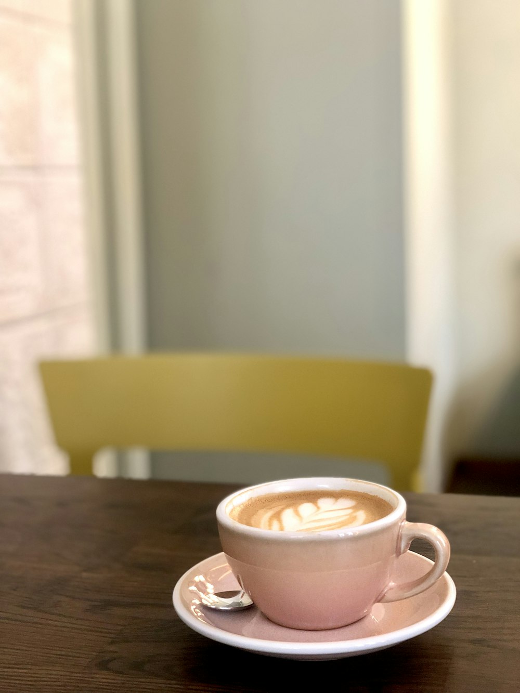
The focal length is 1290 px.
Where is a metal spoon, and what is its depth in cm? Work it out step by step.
Position in the image: (228, 600)
Edges: (200, 600), (252, 601)
Size in the image = √((252 - 200)² + (601 - 600)²) = 52 px
Actual size ≈ 2.9 cm
Depth = focal length × actual size / size in the image = 1290 × 2.9 / 52 = 71.9 cm
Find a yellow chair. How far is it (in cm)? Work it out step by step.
Position in the image: (240, 406)
Edges: (49, 397), (426, 414)
Size in the image = √((426 - 49)² + (414 - 397)²) = 377 px
Actual size ≈ 40.2 cm
Depth = focal length × actual size / size in the image = 1290 × 40.2 / 377 = 137.6 cm
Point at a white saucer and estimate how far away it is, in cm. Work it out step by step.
Position in the image: (313, 642)
Edges: (178, 613), (446, 615)
Size in the image = √((446 - 178)² + (615 - 613)²) = 268 px
Actual size ≈ 14.2 cm
Depth = focal length × actual size / size in the image = 1290 × 14.2 / 268 = 68.4 cm
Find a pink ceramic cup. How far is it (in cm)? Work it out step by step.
Position in the image: (324, 559)
Edges: (229, 561), (447, 559)
Size in the image = √((447 - 229)² + (561 - 559)²) = 218 px
Actual size ≈ 11.4 cm
Depth = focal length × actual size / size in the image = 1290 × 11.4 / 218 = 67.5 cm
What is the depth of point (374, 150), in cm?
191.5
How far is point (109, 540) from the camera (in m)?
0.882
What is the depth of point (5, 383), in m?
1.655
